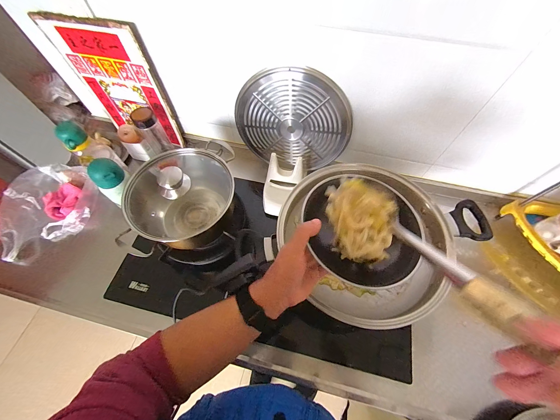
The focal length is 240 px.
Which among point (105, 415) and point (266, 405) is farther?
point (266, 405)

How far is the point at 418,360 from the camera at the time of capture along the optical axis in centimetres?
53.9

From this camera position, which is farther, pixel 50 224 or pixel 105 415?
pixel 50 224

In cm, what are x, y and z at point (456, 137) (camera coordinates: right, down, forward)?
(43.5, -17.8, 58.5)

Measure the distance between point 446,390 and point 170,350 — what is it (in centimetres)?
59.1

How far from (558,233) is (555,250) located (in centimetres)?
4.4

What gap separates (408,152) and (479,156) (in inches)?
7.42

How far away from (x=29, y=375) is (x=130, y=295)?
57.09 inches

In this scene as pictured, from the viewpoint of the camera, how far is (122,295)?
24.48 inches

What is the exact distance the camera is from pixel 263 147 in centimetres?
72.2

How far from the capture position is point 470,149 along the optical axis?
0.643m

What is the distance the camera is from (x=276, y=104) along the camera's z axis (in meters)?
0.623

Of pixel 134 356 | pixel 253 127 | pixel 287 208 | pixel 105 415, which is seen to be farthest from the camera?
pixel 253 127

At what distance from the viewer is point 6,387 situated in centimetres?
130.4

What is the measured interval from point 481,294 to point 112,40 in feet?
2.687

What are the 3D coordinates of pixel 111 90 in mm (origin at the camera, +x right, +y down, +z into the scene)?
(-513, -363, 725)

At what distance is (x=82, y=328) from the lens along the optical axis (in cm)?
149.2

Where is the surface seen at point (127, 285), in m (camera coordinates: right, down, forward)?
(-0.398, 0.197, 0.622)

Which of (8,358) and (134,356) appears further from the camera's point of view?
(8,358)

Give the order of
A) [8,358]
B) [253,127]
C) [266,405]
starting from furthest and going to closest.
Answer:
1. [8,358]
2. [253,127]
3. [266,405]

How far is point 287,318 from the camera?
2.572 ft

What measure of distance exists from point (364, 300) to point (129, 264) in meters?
0.590

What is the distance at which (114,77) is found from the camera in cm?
67.3
